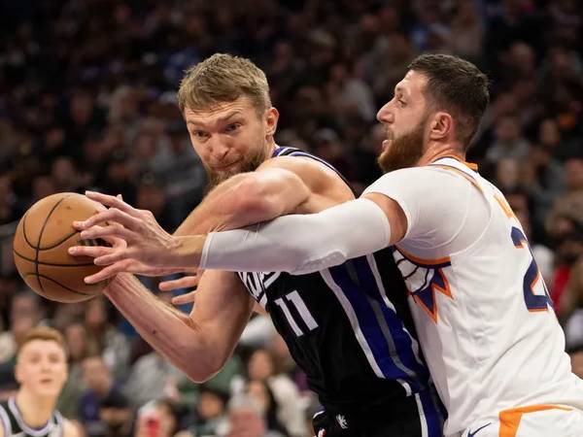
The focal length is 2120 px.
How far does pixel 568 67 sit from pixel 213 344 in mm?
15116

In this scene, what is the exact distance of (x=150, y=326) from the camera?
807cm

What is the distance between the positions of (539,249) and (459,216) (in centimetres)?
1137

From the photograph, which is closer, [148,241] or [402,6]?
[148,241]

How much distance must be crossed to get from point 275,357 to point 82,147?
9197 mm

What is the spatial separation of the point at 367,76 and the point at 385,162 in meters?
18.3

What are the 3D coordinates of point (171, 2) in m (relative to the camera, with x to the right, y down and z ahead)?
(-1.78, -3.20, 31.42)

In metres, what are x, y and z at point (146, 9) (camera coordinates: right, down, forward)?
(-2.21, -3.18, 32.28)

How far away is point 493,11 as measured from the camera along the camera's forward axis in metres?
26.7

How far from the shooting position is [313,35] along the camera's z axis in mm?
26828

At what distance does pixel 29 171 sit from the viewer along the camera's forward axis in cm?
2484

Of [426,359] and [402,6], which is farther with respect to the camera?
[402,6]

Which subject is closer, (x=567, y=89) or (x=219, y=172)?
(x=219, y=172)

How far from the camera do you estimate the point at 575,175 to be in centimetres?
1911

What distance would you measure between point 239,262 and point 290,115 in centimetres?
1835

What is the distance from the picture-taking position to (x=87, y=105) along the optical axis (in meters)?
27.5

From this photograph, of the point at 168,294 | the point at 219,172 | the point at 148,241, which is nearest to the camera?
the point at 148,241

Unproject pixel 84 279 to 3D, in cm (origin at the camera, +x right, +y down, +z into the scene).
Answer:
(-69, 20, 709)

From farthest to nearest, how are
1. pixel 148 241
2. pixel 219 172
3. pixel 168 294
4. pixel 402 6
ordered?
pixel 402 6, pixel 168 294, pixel 219 172, pixel 148 241

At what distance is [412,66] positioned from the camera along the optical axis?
787cm

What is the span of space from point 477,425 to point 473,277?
493 millimetres

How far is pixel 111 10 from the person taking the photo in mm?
31703

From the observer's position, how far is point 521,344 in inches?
278
